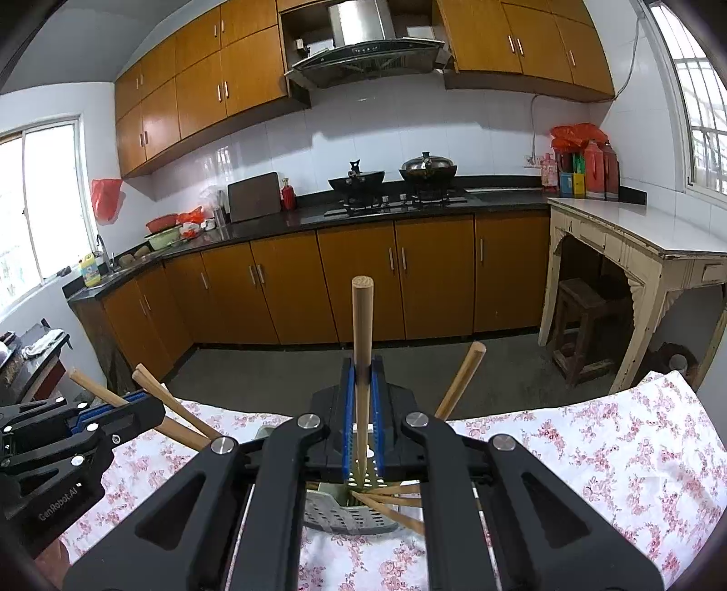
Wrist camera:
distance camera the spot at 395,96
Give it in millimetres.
The range from the camera to the spot at 395,96 is 1468 mm.
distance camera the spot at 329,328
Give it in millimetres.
The range from the camera to the spot at 329,328 is 1602 mm.
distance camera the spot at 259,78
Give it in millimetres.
The range from the camera to the spot at 259,78 is 1172 mm.
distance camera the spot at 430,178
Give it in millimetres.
The range from the camera to the spot at 430,178 is 1349 mm.
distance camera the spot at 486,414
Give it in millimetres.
The range from the camera to the spot at 486,414 is 1045 mm.
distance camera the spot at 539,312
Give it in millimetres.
The range from the camera to the spot at 539,312 is 1383 mm.
